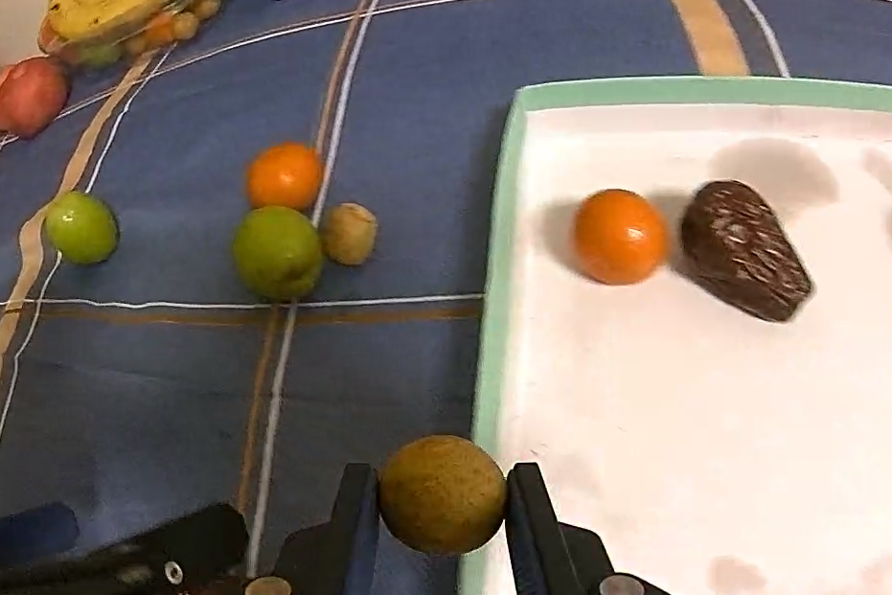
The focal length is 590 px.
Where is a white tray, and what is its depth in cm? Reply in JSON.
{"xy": [822, 438], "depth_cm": 16.6}
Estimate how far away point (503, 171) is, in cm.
22.1
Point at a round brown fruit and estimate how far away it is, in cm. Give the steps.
Location: (439, 493)
Endpoints: (440, 435), (445, 556)
Apparent size = √((445 − 440)² + (556 − 435)²) = 121 px
True size ≈ 2.4 cm
Distance from the camera = focal length × true size ÷ apparent size = 590 × 2.4 ÷ 121 = 11.7 cm
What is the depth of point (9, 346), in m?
0.307
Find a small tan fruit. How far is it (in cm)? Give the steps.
Location: (350, 235)
Endpoints: (348, 202), (348, 266)
Apparent size = 266 − 202 = 64 px
True size ≈ 2.8 cm
Distance from the camera = focal length × true size ÷ apparent size = 590 × 2.8 ÷ 64 = 25.8 cm
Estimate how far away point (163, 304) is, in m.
0.279
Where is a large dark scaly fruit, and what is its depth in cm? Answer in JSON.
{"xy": [743, 248], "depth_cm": 17.8}
